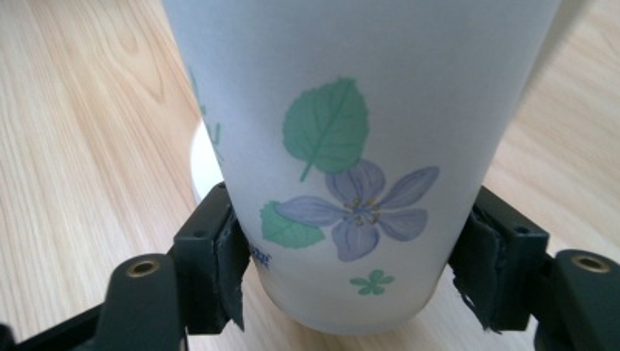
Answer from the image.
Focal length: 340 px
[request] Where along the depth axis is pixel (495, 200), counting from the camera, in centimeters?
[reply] The depth of pixel (495, 200) is 8.1 centimeters.
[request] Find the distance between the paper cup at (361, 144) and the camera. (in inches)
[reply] The estimated depth of the paper cup at (361, 144) from the camera is 1.8 inches.
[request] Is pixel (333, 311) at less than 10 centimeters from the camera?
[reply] yep
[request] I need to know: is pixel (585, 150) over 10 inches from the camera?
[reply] nope
